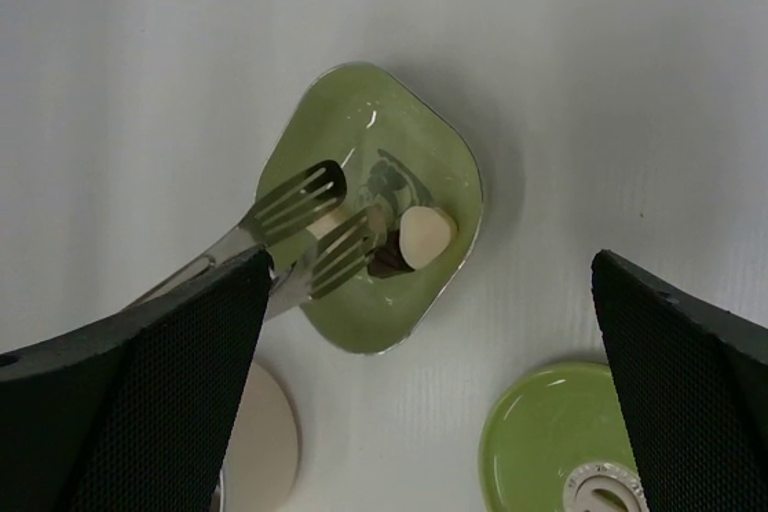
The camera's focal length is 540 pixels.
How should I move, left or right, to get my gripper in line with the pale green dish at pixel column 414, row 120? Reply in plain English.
left
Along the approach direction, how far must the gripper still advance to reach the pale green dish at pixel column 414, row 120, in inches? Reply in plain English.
That'd be 5.8 in.
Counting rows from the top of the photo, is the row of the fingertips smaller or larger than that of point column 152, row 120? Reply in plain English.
The row number is larger for the fingertips.
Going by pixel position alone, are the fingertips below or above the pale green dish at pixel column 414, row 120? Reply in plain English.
The fingertips appear below the pale green dish at pixel column 414, row 120 in the image.
